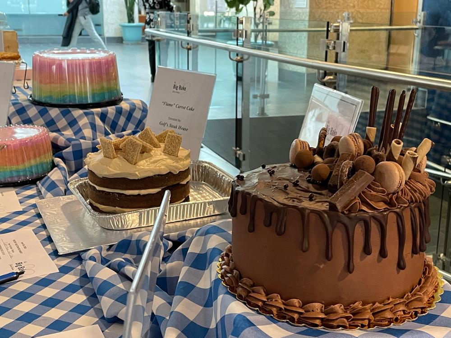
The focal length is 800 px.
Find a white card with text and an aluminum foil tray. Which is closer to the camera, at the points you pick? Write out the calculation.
White card with text: pixel (181, 105), depth ~ 172.9 cm
Aluminum foil tray: pixel (196, 207), depth ~ 146.0 cm
Compare the depths: 146.0 < 172.9
Closer to the camera: aluminum foil tray
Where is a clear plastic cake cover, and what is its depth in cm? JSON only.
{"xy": [75, 77], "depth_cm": 193.4}
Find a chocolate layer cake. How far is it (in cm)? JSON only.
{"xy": [334, 235], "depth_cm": 100.2}
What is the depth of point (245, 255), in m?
1.07
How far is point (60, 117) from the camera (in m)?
1.96
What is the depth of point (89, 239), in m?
1.39
